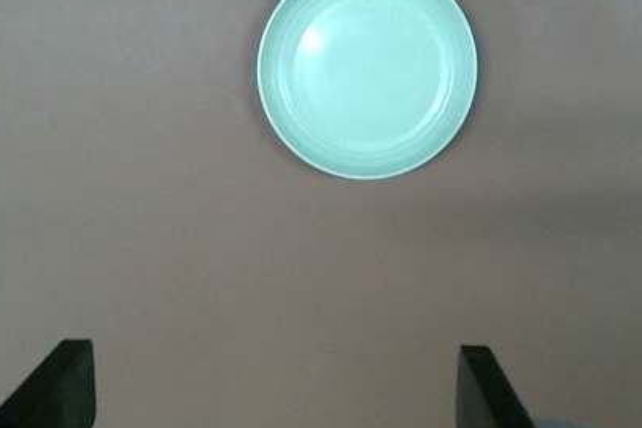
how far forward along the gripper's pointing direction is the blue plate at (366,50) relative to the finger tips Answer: It's 16.8 in.
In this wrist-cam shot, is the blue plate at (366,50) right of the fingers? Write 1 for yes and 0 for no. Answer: 1
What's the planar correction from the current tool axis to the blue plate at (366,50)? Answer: Go 2.2 in right and 4.4 in up.
